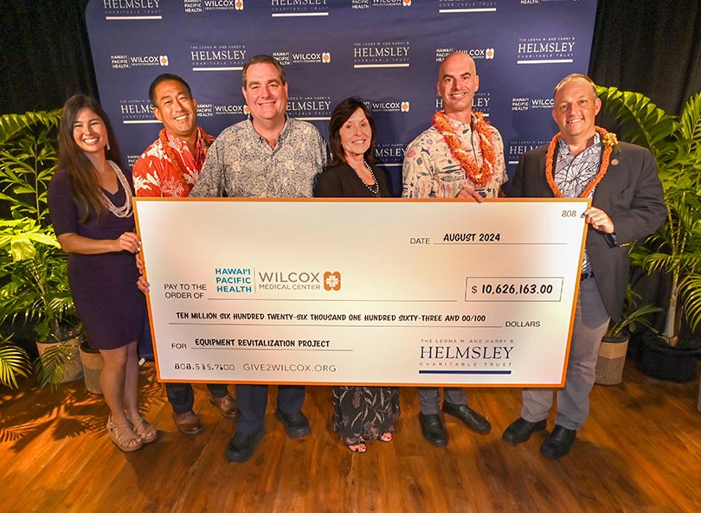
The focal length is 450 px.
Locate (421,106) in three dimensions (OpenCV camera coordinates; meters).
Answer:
(0.47, -0.98, 2.95)

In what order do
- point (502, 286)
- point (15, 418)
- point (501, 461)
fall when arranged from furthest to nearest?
point (15, 418) > point (501, 461) > point (502, 286)

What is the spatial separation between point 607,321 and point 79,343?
318 cm

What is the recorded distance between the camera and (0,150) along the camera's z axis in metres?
2.83

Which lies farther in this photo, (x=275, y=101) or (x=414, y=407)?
(x=414, y=407)

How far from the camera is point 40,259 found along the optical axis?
9.23ft

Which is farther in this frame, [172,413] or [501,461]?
[172,413]

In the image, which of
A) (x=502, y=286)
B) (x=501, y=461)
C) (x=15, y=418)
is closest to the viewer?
(x=502, y=286)

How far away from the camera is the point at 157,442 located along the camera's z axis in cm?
249

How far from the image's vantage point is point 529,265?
191cm

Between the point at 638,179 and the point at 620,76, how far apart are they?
1426 millimetres

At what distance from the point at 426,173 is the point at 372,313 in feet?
2.38

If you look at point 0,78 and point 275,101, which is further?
point 0,78

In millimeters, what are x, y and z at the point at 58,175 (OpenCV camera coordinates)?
(-1303, -363, 2008)

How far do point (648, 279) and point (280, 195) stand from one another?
2.84 meters

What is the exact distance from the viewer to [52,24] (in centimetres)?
296

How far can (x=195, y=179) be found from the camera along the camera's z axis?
225cm

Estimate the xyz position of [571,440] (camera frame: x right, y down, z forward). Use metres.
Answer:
(1.16, 0.96, 2.35)

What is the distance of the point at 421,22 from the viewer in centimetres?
280

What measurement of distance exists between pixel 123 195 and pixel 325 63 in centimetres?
152

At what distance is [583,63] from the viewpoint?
9.36 feet

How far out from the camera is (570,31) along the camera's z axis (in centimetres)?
280

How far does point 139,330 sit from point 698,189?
128 inches
